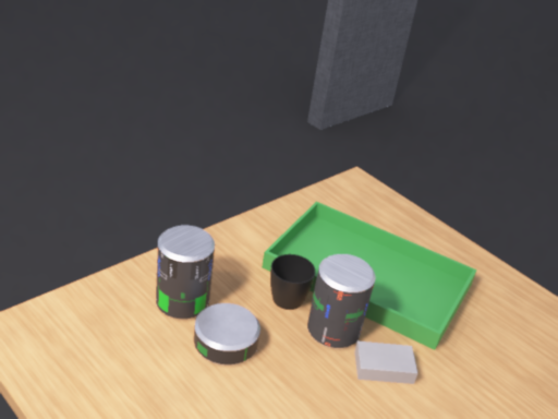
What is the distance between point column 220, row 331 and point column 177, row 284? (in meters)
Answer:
0.083
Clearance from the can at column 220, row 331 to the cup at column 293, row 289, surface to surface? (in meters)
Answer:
0.055
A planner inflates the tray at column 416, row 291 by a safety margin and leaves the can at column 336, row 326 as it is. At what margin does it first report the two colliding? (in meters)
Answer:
0.016
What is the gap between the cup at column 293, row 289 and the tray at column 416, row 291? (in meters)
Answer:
0.007
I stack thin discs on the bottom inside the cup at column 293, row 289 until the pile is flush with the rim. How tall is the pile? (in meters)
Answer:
0.057
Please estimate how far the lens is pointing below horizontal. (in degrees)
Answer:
35
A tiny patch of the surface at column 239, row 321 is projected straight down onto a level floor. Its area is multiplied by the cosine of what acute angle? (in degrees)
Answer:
0
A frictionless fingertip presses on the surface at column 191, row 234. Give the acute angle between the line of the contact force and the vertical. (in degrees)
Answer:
0
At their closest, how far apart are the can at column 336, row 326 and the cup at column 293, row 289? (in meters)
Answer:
0.015
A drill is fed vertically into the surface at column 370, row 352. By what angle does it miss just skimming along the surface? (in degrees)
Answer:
90
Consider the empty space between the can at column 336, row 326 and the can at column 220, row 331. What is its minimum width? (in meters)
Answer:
0.072
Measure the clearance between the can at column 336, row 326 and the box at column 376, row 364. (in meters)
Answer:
0.008
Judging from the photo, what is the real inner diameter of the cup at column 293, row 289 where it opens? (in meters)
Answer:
0.060
